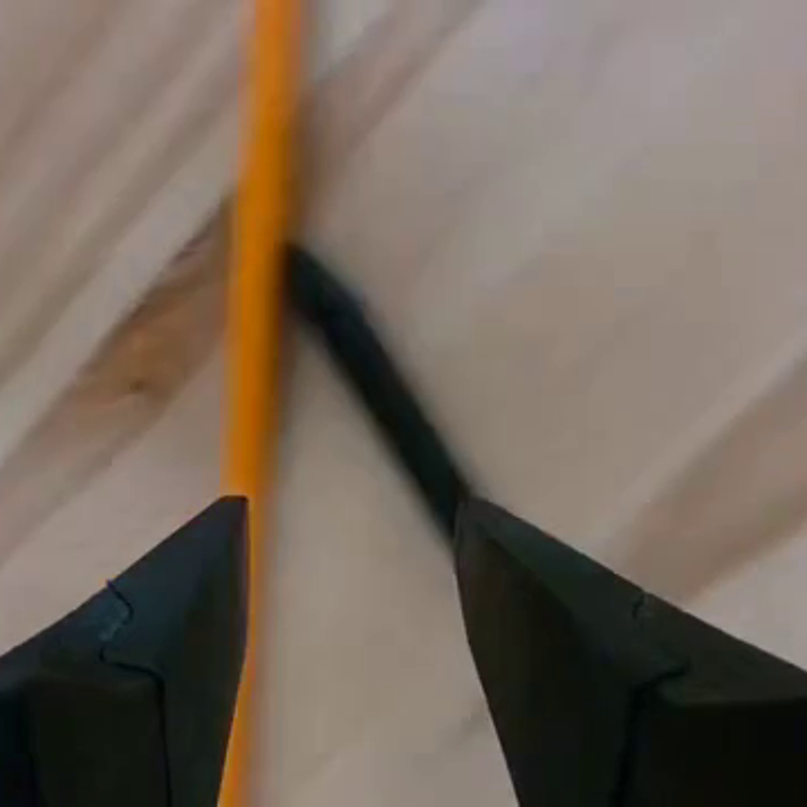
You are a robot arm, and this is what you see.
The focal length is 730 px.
sideways and up-down end effector shift to the orange pencil at (256,337) (meters; positive means right and up): [-0.017, 0.025]
gripper-frame offset to the black pen at (384,404) (meters; positive means right and up and forward): [0.005, 0.012, 0.025]
remaining stroke from fingertips to the orange pencil at (256,337) (meters): 0.025
